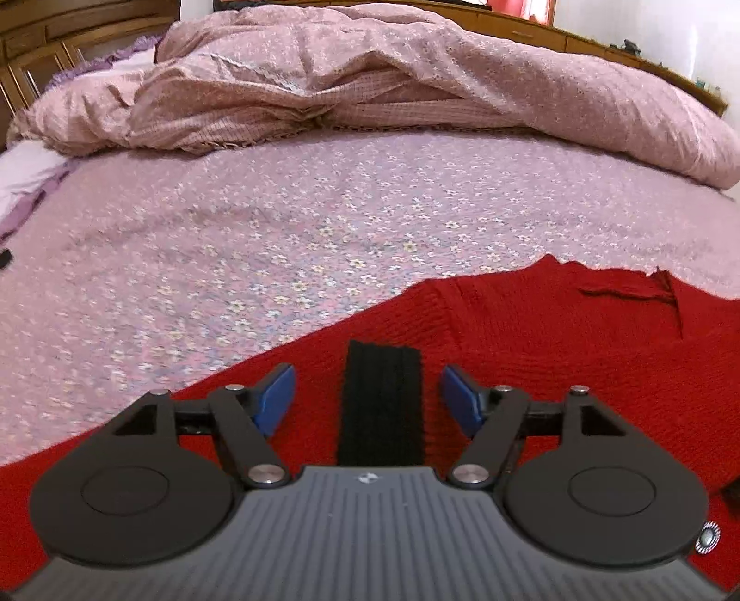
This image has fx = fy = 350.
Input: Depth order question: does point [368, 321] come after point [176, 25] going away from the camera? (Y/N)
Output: N
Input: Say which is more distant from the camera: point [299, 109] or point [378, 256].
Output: Point [299, 109]
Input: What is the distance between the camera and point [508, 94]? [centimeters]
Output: 44.1 cm
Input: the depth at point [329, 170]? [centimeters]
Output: 37.7 cm
